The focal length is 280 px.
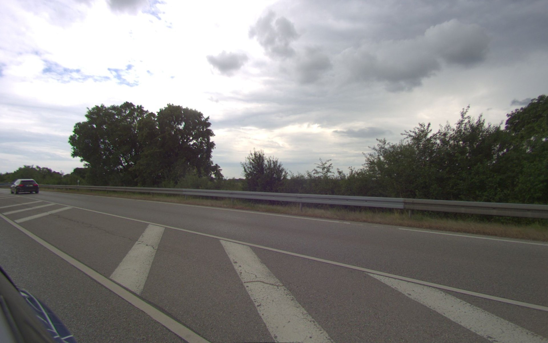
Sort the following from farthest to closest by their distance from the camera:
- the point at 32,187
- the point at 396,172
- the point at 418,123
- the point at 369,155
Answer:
the point at 32,187 → the point at 369,155 → the point at 396,172 → the point at 418,123

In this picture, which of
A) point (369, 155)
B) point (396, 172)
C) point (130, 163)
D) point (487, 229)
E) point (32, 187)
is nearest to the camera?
point (487, 229)

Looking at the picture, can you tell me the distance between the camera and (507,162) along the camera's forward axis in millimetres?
8884

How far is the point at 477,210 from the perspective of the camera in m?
7.33

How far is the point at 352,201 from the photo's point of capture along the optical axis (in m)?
9.62

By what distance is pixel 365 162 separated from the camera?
14.0m

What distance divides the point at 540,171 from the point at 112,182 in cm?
3119

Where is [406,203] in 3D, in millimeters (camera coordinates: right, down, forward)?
(4129, 947, 8572)

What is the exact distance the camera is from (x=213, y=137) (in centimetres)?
3032

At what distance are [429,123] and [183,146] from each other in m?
20.9

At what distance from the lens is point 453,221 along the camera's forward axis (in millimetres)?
7958

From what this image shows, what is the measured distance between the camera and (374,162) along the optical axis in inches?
434

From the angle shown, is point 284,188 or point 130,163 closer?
point 284,188

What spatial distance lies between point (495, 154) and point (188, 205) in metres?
12.9

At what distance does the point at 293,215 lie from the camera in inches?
413

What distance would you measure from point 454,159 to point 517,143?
180 centimetres

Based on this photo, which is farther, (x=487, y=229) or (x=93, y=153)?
(x=93, y=153)

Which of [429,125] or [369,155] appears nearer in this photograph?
[429,125]

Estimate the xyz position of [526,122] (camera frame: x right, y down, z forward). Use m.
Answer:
(21.13, -3.87, 23.45)

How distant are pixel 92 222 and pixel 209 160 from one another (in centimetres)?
1998

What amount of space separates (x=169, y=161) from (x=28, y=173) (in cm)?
5717

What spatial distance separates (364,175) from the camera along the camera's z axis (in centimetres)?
1130

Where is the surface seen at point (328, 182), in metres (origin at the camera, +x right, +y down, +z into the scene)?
(2.56, 0.50, 12.34)
